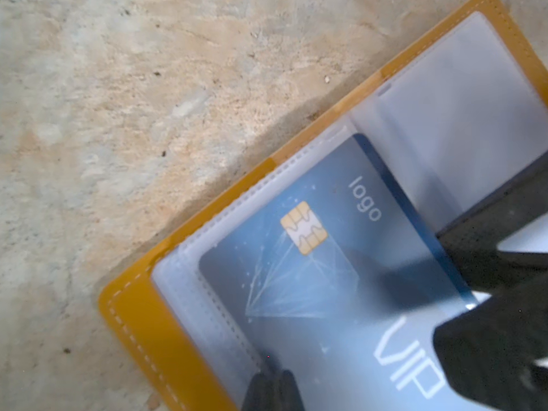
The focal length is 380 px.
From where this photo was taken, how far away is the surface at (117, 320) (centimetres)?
9.9 cm.
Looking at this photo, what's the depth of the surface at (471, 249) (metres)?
0.101 m.
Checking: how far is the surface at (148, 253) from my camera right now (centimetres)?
10.2 cm.
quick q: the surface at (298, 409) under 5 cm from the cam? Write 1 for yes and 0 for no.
0
